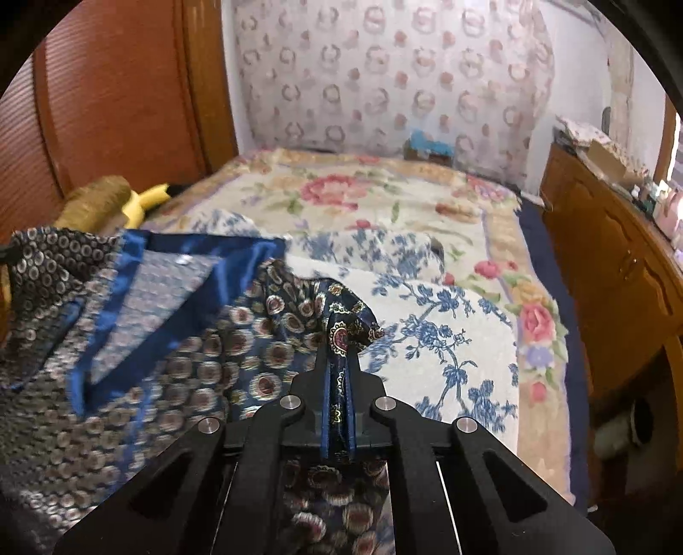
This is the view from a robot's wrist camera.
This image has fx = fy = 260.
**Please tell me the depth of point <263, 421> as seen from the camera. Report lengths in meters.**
Somewhere near 0.066 meters.

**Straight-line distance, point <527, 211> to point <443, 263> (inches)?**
Just about 27.2 inches.

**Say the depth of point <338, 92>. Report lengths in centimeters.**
Depth: 150.0 centimeters.

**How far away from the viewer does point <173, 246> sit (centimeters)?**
It's 26.8 centimeters away.

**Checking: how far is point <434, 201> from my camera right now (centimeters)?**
Maybe 88.2 centimeters.

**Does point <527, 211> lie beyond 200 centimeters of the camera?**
no

